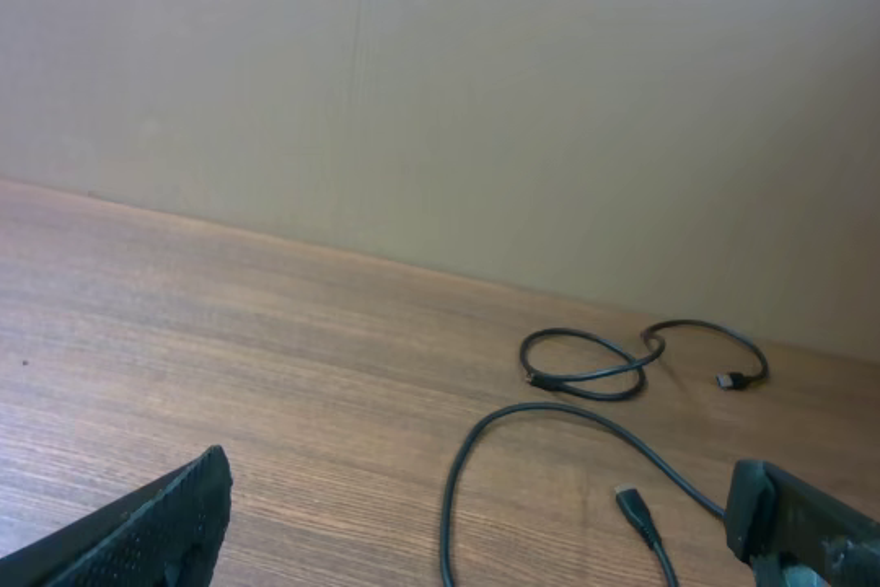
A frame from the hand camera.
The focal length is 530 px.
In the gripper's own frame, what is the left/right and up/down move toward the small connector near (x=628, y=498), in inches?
right: 3.6 inches, then down: 7.8 inches
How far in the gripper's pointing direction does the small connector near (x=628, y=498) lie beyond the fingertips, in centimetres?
18.9 centimetres
